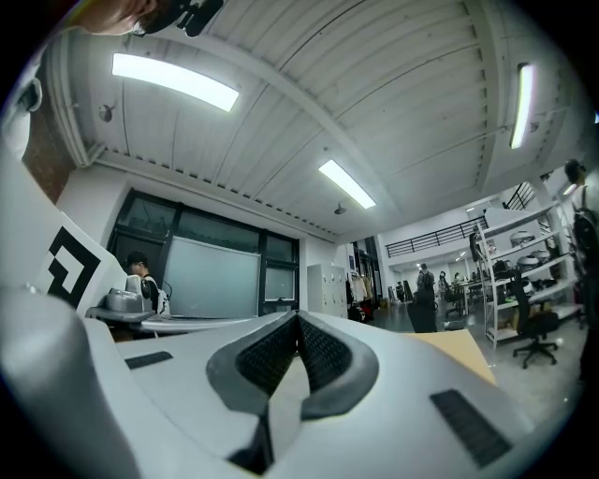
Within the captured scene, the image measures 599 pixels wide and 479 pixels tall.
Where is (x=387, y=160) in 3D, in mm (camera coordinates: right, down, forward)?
(1203, -1107, 1578)

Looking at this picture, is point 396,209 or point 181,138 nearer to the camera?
point 181,138

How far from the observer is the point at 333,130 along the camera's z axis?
1134 millimetres

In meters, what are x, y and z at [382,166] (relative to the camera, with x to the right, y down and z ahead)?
(1.181, -1.068, 1.677)

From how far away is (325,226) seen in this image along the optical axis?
3.555 metres

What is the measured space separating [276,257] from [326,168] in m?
2.239

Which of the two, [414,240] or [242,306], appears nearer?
[242,306]

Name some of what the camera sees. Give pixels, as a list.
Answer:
- table (461, 351)

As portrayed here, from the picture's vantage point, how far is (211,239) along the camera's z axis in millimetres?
2330

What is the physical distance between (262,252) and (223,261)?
2.582 ft

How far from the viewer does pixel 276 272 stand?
9.598 ft

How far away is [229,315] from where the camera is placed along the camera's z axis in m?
2.124

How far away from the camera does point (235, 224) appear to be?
2.653m

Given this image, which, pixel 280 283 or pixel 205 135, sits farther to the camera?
pixel 280 283

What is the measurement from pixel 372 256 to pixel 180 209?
6544 mm

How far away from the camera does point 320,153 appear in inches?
62.40

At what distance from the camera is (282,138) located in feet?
4.556

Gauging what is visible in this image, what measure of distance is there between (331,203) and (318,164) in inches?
38.46
